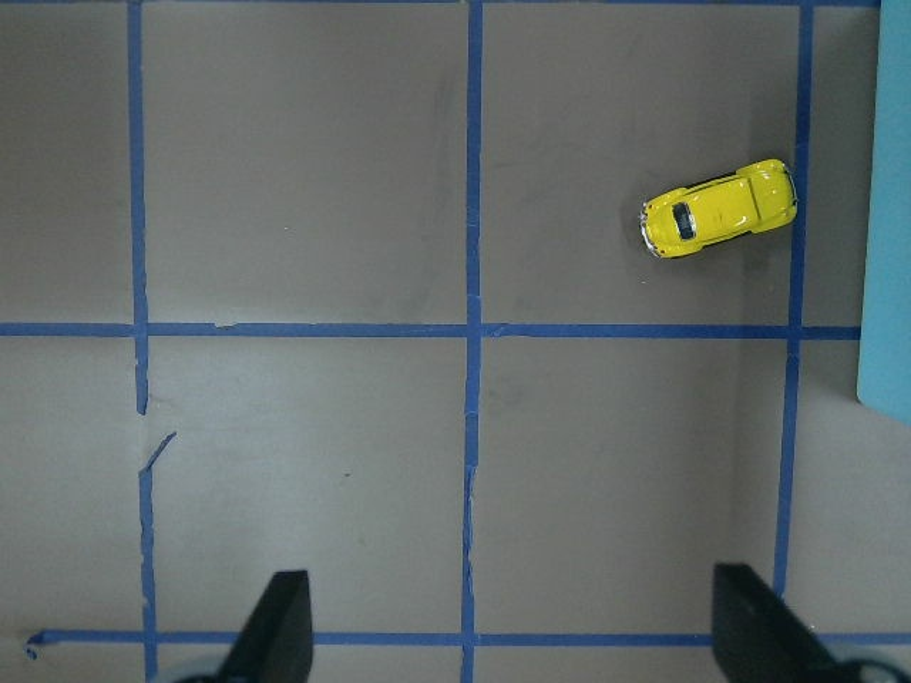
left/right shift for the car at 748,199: right: 18.3 cm
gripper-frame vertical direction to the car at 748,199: up
